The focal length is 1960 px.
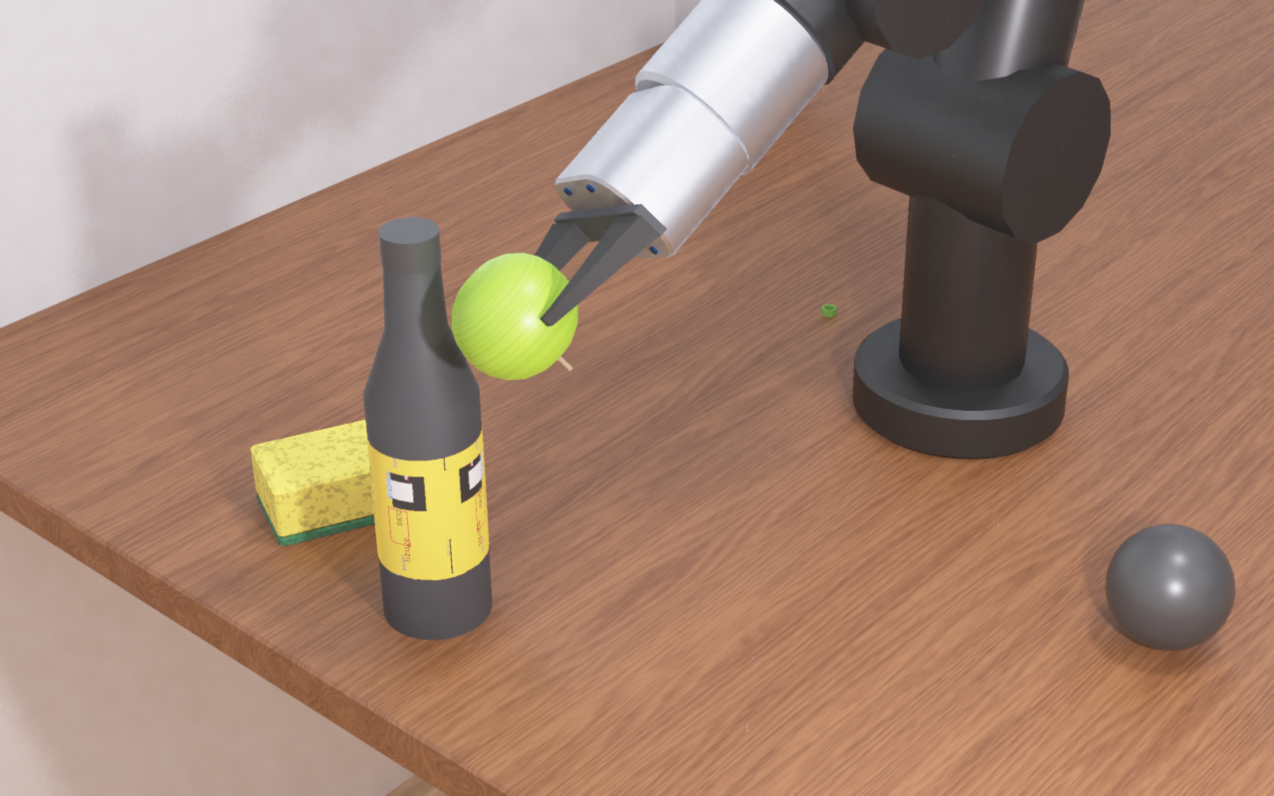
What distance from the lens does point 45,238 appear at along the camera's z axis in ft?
4.484

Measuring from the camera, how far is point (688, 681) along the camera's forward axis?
3.366ft

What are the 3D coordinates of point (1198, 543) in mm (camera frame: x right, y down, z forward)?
(291, 76, 1016)

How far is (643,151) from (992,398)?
36.5 cm

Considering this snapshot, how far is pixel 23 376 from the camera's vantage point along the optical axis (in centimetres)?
130.5

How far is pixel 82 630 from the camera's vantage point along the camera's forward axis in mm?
1515

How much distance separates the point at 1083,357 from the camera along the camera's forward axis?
131.2 centimetres

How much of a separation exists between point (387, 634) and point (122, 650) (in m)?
0.568

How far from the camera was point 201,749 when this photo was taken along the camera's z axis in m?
1.664

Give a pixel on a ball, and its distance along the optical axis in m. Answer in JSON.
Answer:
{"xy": [1169, 587], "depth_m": 1.004}

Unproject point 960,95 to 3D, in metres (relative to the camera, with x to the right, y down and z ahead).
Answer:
(0.185, -0.173, 1.117)

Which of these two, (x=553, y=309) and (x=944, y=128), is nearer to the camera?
(x=553, y=309)

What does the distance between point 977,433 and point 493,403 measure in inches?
12.24

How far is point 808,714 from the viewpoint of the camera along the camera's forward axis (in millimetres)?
1002

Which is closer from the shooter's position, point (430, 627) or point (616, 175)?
point (616, 175)

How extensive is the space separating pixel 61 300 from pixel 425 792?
697 millimetres

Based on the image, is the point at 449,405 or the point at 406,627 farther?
the point at 406,627

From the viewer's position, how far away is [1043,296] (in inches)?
54.63
